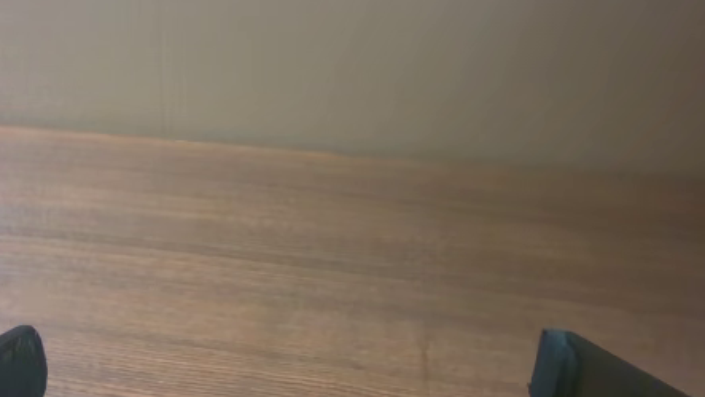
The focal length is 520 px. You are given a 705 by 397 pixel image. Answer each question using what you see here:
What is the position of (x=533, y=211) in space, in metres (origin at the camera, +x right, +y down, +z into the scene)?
(0.183, 0.012, 0.552)

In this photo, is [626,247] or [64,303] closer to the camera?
[64,303]

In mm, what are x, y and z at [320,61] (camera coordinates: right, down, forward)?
(-38, -160, 594)

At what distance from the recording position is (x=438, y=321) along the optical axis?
1.284ft

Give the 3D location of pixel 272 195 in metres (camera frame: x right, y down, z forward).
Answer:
(-0.083, -0.004, 0.528)

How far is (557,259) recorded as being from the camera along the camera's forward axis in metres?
0.48

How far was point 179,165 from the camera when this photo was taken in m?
0.56

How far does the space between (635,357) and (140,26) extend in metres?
0.57

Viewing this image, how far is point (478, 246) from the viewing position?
484mm

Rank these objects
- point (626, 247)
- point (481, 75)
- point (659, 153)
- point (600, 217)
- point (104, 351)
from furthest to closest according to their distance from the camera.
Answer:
point (659, 153), point (481, 75), point (600, 217), point (626, 247), point (104, 351)

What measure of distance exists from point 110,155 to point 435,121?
38.5cm

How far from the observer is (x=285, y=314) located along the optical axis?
0.38m

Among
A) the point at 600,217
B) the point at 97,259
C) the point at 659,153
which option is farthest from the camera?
the point at 659,153

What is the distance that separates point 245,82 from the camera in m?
0.60

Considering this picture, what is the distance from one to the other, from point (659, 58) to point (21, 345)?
673 mm

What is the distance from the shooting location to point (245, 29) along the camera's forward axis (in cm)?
57.4

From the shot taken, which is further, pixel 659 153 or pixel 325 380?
pixel 659 153

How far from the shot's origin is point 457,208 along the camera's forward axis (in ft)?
1.78

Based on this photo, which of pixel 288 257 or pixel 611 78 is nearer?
pixel 288 257

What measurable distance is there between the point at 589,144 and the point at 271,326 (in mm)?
468

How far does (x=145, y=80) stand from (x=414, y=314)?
0.43m

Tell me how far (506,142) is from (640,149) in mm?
157

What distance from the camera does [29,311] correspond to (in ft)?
1.14
